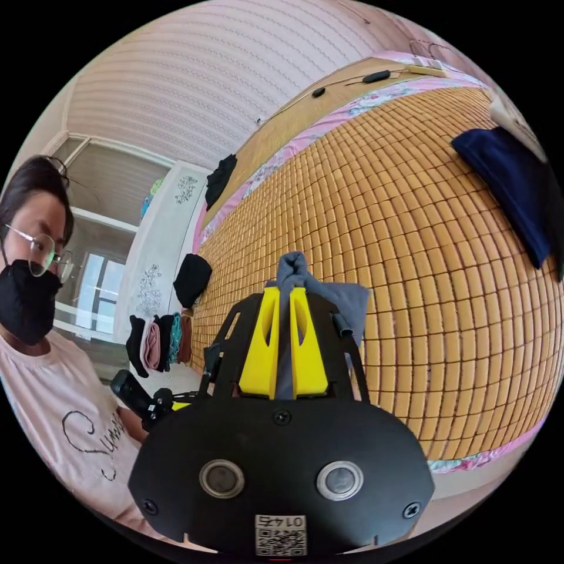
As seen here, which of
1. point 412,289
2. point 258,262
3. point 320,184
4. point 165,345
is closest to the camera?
point 412,289

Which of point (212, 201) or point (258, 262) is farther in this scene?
point (212, 201)

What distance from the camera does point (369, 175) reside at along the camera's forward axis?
1.028ft

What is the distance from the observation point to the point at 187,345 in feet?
2.99

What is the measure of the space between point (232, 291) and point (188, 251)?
3.876ft

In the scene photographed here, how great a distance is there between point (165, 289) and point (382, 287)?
164.9 cm

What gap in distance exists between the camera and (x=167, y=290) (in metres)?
1.34

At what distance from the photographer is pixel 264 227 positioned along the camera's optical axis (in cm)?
60.4

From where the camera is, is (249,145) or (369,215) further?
(249,145)

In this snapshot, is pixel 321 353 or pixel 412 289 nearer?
pixel 321 353

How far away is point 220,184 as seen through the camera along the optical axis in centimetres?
135.6

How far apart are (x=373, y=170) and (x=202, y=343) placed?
1.00 metres

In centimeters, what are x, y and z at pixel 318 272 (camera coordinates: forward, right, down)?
(37.2, 8.7, -3.7)

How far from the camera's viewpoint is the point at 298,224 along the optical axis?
0.46m

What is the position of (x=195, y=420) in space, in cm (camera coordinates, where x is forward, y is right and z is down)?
(4.1, -2.9, 4.5)

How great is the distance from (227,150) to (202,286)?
1.73 meters

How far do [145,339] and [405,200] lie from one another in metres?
1.24

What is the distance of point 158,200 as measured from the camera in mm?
1360

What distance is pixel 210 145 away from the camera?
140.5 centimetres

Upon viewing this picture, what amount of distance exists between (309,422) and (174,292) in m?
1.68

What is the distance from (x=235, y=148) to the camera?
1.47 metres

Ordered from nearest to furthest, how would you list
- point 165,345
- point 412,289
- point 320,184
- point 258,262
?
point 412,289 → point 320,184 → point 258,262 → point 165,345

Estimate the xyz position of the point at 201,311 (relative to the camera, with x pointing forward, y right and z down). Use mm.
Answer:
(901, -462, 137)
